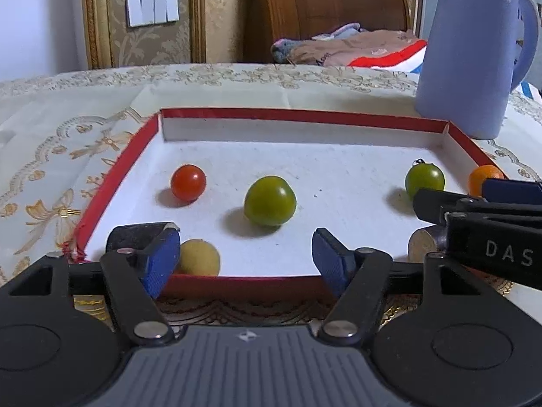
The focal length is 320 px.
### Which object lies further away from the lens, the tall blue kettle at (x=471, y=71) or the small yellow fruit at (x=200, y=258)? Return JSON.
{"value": "tall blue kettle"}

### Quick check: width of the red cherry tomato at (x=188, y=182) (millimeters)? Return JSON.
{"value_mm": 25}

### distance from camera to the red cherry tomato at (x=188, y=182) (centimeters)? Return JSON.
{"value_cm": 23.2}

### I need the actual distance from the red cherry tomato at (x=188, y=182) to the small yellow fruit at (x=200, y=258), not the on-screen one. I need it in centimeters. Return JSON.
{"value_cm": 7.8}

